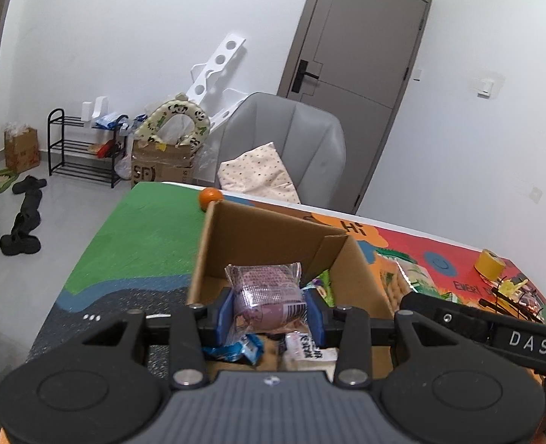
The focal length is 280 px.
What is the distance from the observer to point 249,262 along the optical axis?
12.27 inches

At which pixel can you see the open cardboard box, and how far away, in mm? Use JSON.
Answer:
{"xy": [258, 240], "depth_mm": 299}

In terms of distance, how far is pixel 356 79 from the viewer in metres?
1.726

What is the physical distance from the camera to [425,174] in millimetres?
1458

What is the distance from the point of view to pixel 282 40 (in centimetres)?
156.9

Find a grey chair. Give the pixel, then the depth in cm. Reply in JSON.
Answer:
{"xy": [285, 152], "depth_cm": 108.6}

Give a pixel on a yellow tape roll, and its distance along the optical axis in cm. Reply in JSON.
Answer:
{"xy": [490, 264], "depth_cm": 53.6}

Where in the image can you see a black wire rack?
(515, 300)

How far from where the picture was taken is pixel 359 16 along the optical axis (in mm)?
1486

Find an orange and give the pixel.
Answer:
(209,197)

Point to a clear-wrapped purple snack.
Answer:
[263,296]

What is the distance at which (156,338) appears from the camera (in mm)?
92

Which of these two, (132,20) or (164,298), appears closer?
(164,298)

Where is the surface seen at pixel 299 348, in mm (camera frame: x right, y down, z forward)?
(23, 107, 223)

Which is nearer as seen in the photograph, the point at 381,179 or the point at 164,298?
the point at 164,298

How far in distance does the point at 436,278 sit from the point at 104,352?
56.3 centimetres

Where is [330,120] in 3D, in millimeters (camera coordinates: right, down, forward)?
(225, -401, 1048)

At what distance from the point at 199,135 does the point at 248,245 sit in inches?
55.38

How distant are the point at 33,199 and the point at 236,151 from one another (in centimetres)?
142.2

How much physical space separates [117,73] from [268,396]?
2.127 meters

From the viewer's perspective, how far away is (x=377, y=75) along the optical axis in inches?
67.37

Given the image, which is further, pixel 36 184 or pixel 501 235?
pixel 36 184

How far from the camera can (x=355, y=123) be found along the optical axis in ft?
6.206
